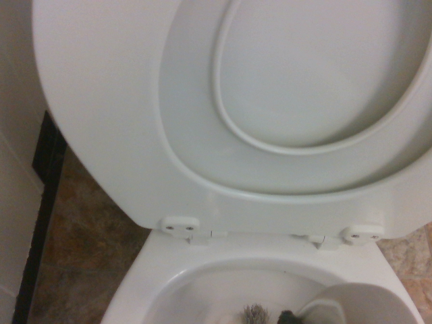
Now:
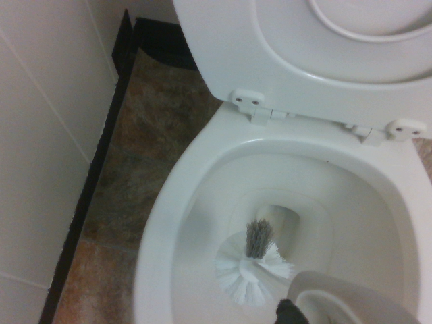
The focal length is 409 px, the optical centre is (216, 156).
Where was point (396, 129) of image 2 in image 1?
[352, 236]
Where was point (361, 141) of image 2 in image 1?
[317, 246]
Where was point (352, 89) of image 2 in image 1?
[296, 204]
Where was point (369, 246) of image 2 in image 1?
out of view
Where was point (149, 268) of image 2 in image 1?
out of view
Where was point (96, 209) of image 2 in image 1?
out of view
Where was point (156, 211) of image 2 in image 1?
out of view
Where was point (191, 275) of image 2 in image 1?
out of view
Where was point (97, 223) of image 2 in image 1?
out of view
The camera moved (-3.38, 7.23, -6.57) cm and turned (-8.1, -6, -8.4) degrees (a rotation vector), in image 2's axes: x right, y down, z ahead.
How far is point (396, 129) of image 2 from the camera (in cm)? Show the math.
Same point in image 1: (352, 236)
Lens distortion: small
Without the rotation = (352, 236) rotated by (8.1, 6, 8.4) degrees = (388, 202)
Shift in y = 202 - 129 = 73 px
Pixels from centre = 202 - 156 = 46 px
Depth = (focal length × move down - pixels from centre × move ahead) / shift = (409 × 7.23 - 46 × (-6.57)) / 73 = (2957.07 - (-302.22)) / 73 = 3259.29 / 73 = 44.6 cm
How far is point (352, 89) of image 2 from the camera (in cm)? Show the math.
Same point in image 1: (296, 204)
Lens distortion: small
Without the rotation = (296, 204) rotated by (8.1, 6, 8.4) degrees = (337, 161)
Shift in y = 161 - 89 = 72 px
Pixels from centre = 161 - 156 = 5 px
Depth = (focal length × move down - pixels from centre × move ahead) / shift = (409 × 7.23 - 5 × (-6.57)) / 72 = (2957.07 - (-32.85)) / 72 = 2989.92 / 72 = 41.5 cm
